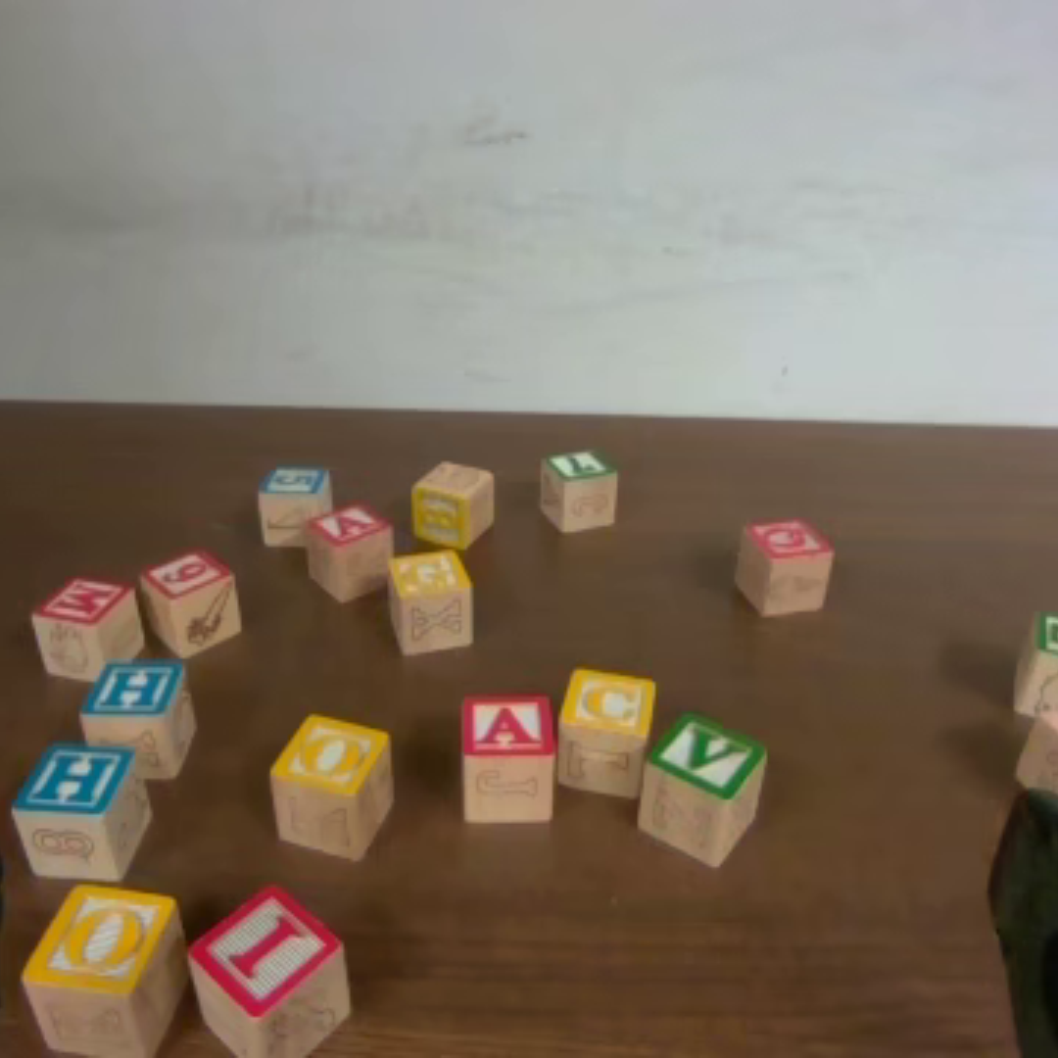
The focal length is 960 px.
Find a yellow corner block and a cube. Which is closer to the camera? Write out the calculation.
Yellow corner block: pixel (95, 950), depth ≈ 24.7 cm
Cube: pixel (703, 783), depth ≈ 29.8 cm
Compare the depths: 24.7 < 29.8
Answer: yellow corner block
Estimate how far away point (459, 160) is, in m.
0.55
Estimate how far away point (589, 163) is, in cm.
54.5
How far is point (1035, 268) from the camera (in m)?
0.55
